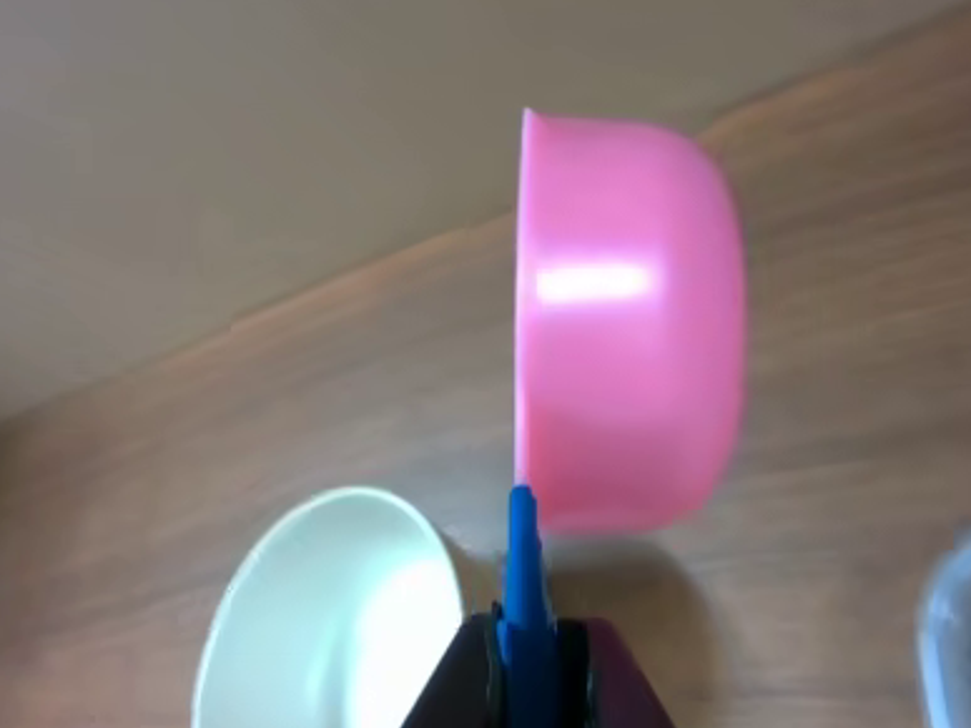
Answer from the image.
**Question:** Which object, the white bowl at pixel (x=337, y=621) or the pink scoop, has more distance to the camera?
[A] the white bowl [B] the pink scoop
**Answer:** [A] the white bowl

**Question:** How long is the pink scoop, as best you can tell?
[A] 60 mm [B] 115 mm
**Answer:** [A] 60 mm

